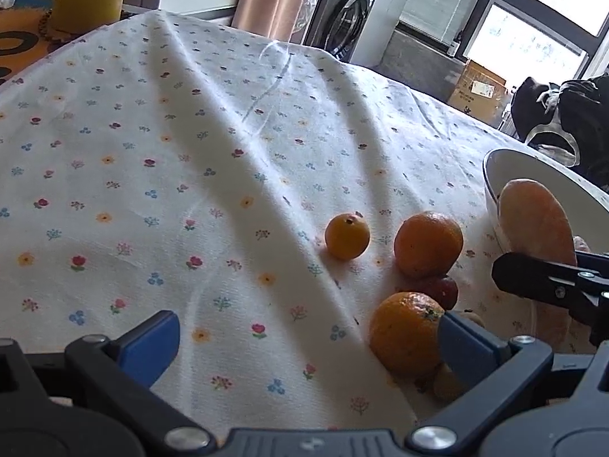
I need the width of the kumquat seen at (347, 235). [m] Around 0.025 meters, I'd say.
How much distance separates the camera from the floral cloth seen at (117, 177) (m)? Estimated at 0.219 meters.
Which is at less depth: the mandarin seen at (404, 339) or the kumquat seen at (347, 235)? The mandarin is closer to the camera.
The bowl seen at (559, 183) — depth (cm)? It's 37.2 centimeters away.
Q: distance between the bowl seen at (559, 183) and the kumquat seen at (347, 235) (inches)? approx 10.9 inches
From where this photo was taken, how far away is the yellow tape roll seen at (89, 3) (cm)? It's roughly 34.0 centimeters from the lens.
